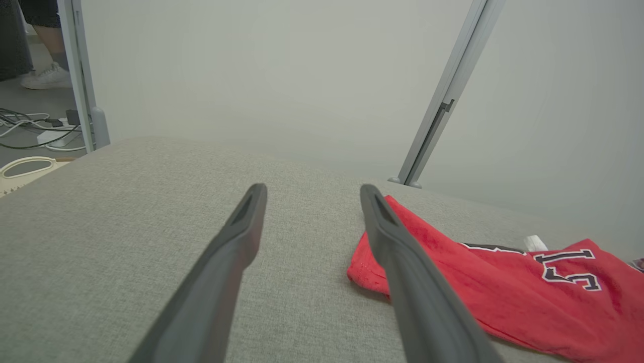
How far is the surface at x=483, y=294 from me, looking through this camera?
22.6cm
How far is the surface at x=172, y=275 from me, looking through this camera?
21.3cm
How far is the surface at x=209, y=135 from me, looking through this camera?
76.4cm
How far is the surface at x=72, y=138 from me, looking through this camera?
100.6cm
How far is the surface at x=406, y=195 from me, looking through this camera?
43.3cm
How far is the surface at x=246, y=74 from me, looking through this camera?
66.7cm
